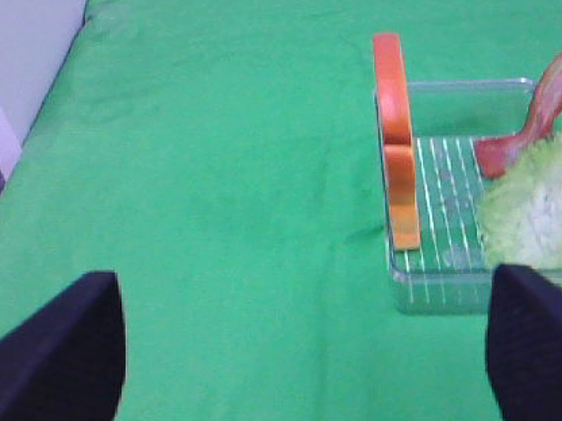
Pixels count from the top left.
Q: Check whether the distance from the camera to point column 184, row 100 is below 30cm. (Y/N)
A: N
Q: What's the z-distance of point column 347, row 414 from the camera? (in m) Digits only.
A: 0.421
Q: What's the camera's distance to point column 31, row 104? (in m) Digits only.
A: 0.622
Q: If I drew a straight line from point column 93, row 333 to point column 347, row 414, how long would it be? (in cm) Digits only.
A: 33.8
